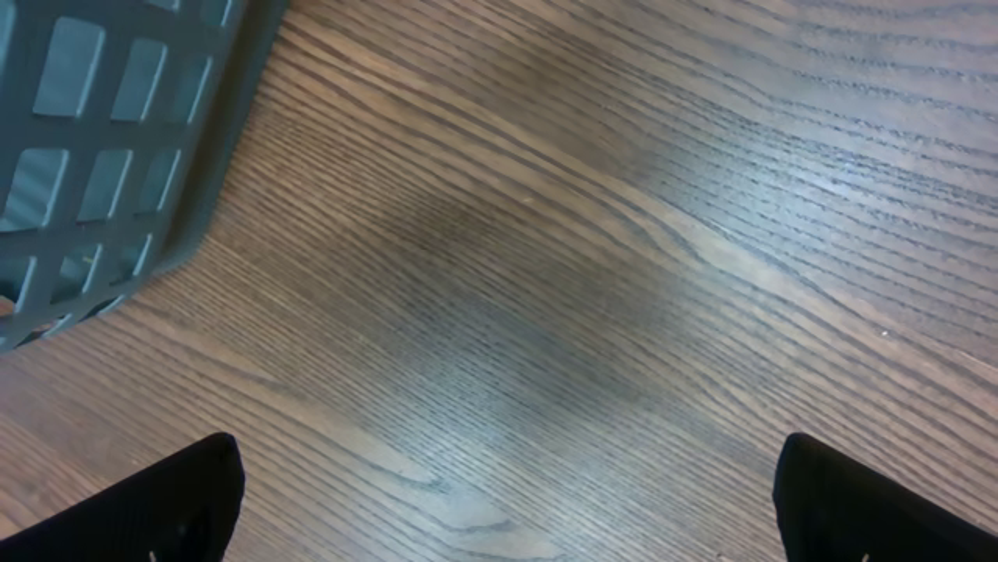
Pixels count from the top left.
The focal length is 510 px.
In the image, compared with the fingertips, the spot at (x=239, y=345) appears higher.
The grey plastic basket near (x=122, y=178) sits 168 mm from the gripper's fingertips.
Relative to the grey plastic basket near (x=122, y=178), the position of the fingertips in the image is lower.
